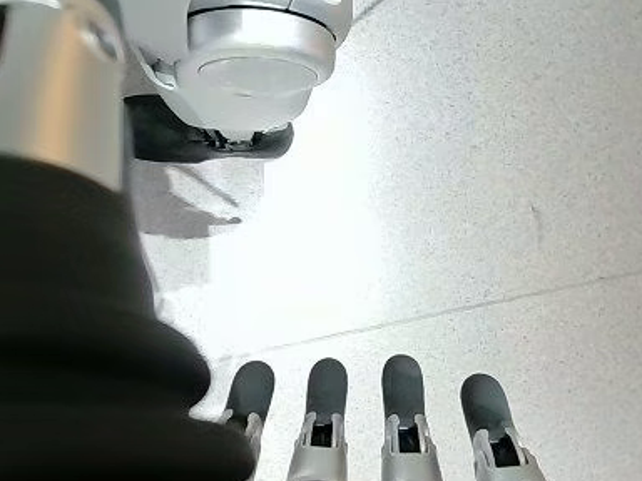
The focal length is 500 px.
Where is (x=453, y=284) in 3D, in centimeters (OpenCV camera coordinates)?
(13.9, 4.7, 51.2)

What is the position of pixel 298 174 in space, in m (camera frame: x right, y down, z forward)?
(-0.021, -0.062, 0.493)

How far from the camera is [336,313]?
19.67 inches

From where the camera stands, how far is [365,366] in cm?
50.4

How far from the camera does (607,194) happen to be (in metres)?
0.52

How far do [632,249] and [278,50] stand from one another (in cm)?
47.7

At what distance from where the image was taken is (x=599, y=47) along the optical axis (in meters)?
0.51

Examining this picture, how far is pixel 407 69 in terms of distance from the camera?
19.75 inches

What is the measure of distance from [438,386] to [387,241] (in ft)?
0.55

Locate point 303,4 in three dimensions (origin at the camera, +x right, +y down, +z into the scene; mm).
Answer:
(-7, -94, 216)

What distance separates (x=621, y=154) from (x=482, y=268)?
0.604 ft

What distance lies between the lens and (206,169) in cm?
48.5

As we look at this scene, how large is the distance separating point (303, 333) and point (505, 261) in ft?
0.74

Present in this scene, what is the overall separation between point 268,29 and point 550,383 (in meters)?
0.48

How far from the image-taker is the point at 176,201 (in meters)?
0.48

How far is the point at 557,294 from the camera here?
523mm

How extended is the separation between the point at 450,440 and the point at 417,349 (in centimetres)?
11.1

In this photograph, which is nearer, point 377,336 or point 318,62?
point 318,62

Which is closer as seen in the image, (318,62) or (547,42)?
(318,62)

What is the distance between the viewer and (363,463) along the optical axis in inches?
19.91
